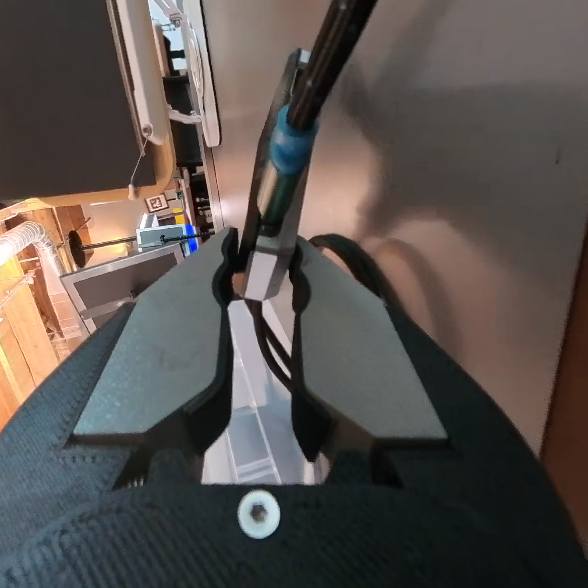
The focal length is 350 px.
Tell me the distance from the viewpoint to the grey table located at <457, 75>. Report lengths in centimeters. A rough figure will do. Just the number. 10
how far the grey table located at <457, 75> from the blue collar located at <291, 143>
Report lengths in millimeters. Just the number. 54
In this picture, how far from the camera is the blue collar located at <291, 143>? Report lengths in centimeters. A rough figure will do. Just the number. 8
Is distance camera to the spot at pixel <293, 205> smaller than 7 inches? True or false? True
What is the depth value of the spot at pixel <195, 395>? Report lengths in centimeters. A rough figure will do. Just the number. 7
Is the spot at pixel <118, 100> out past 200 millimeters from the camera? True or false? True
